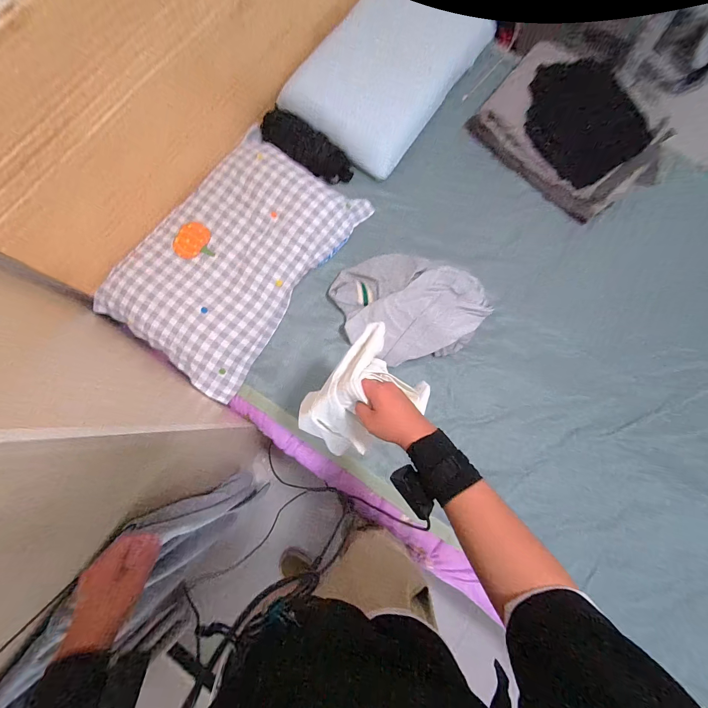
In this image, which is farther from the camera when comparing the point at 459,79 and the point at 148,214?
the point at 459,79

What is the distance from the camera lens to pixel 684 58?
4.113 feet

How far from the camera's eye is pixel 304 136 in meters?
1.01

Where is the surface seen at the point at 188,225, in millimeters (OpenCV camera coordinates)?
(-464, -359, 941)

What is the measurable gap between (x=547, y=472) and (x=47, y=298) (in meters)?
1.41

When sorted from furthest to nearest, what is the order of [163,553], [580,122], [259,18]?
[580,122]
[259,18]
[163,553]

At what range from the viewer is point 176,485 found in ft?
2.31

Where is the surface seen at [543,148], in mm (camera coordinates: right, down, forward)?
(617, -670, 1096)

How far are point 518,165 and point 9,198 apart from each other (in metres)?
1.36

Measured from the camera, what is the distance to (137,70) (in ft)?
2.35

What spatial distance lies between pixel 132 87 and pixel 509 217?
1096mm

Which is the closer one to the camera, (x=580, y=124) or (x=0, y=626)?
(x=0, y=626)

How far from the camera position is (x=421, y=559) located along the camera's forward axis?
95.3cm

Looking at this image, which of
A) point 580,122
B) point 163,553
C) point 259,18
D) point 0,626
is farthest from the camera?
point 580,122

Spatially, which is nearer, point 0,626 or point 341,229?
point 0,626

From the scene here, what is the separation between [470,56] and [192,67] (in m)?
0.89

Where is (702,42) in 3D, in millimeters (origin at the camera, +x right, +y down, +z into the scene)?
(1244, -1113, 1201)

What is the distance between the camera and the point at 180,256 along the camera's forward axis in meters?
0.93

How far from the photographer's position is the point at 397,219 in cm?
110.4

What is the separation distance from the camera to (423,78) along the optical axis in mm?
1001

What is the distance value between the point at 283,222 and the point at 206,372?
467 mm

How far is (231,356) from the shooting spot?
0.91 meters

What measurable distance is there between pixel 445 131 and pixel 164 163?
0.90 m
